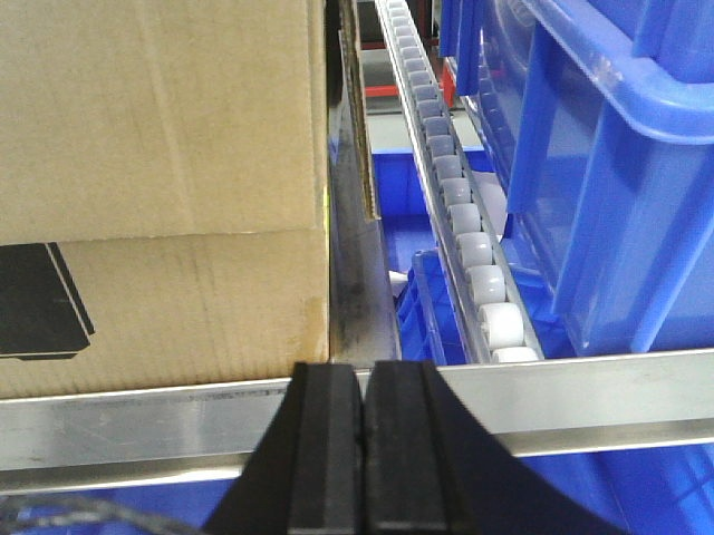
> Tell me which of the rail at (x=580, y=396) and the box at (x=156, y=190) sits nearer to the lens. Answer in a sentence.
The box is nearer the lens.
> What's the depth to the spot at pixel (x=184, y=33)? Tell me briefly.
Looks like 16.9 cm.
> Quick one: the spot at pixel (x=111, y=22) or the spot at pixel (x=89, y=447), which is farther out from the camera? Answer in a sentence.
The more distant is the spot at pixel (x=89, y=447).
> Is the gap between the camera and the spot at pixel (x=170, y=59) smaller than 12 cm?
No.
> What distance separates the spot at pixel (x=154, y=354) from the camera? Tell me briefly.
Roughly 28.8 cm from the viewpoint.
> Taking 70 cm as the threshold, is the spot at pixel (x=648, y=371) beyond it from the camera?
No.
> Depth to the spot at pixel (x=253, y=112), please. Answer in a sentence.
Its depth is about 18.7 cm.
